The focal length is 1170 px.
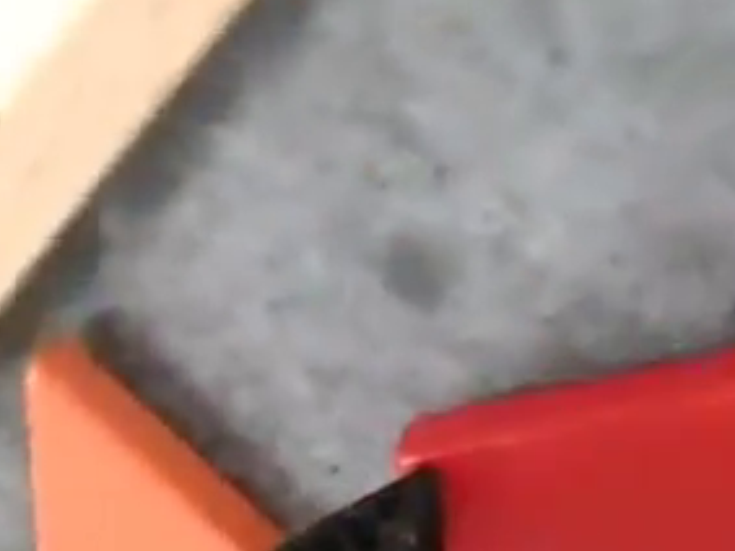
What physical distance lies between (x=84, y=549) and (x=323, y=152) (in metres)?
0.051

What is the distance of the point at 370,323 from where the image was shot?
114 mm

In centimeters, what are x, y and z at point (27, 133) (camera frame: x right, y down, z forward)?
(-2.9, -1.2, 10.7)

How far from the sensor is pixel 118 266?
0.381 ft

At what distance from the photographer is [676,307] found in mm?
108

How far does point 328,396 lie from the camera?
118 millimetres

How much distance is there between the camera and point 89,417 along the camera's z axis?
11.8 centimetres

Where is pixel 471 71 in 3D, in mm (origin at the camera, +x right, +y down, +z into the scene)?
(9, -18, 102)

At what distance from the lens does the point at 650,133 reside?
10.1 cm

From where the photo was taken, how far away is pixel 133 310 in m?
0.118

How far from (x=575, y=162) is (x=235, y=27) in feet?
0.103

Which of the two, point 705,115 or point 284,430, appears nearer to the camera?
point 705,115

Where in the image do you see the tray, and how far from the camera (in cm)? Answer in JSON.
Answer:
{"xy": [164, 37], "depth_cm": 10.2}

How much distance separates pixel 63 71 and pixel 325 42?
0.022 meters

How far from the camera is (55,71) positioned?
0.104m
